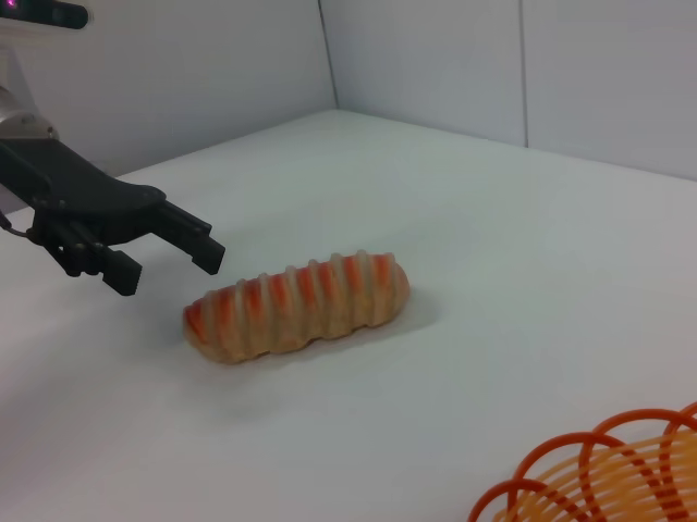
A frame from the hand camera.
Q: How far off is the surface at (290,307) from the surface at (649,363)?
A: 7.9 in
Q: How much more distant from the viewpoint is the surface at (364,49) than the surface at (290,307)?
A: 19.0 in
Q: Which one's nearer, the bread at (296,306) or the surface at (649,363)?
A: The surface at (649,363)
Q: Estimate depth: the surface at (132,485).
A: 13.1 in
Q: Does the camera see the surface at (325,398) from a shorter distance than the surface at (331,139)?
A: Yes
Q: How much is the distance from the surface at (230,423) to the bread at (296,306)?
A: 3.1 in
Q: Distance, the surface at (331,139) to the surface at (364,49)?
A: 5.3 in
